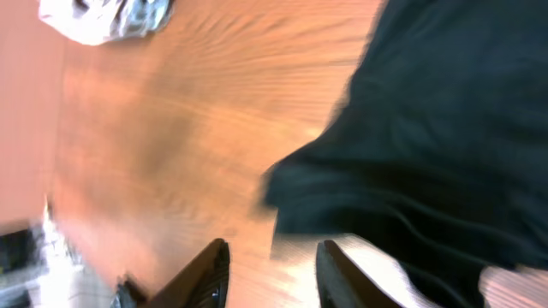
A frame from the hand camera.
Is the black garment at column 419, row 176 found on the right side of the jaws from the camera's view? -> yep
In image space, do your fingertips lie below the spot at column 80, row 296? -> nope
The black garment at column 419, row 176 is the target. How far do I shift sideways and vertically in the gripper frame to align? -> right by 13.6 centimetres, then down by 5.5 centimetres
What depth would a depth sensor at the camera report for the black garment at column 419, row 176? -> 25.5 centimetres
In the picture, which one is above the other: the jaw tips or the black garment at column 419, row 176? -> the black garment at column 419, row 176
